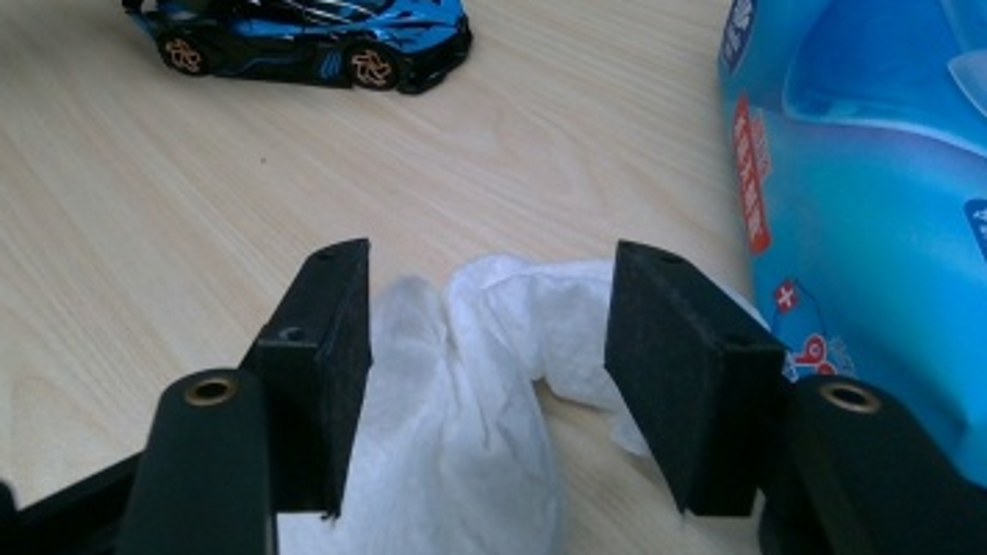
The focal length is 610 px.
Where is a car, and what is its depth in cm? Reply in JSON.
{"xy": [303, 26], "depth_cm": 25.0}
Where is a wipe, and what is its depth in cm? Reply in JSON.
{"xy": [456, 450], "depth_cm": 14.6}
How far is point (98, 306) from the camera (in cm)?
19.2
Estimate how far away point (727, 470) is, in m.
0.072
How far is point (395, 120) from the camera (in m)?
0.239
